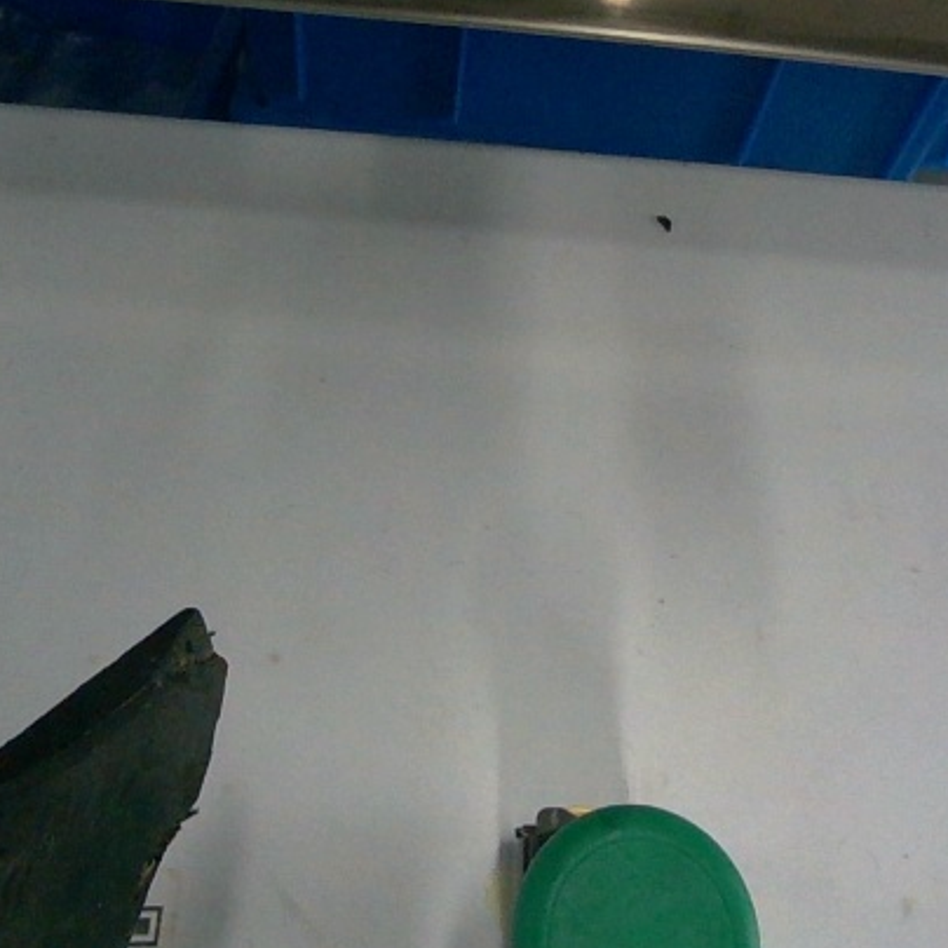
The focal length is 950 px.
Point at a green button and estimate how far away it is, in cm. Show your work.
Location: (632, 890)
Edges: (522, 889), (745, 889)
Apparent size = 745 - 522 = 223 px
Physical size: about 3.3 cm
Depth = focal length * physical size / apparent size = 950 * 3.3 / 223 = 14.1 cm
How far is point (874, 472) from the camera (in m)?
0.260
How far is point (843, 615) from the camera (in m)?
0.240
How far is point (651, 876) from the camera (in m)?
0.137
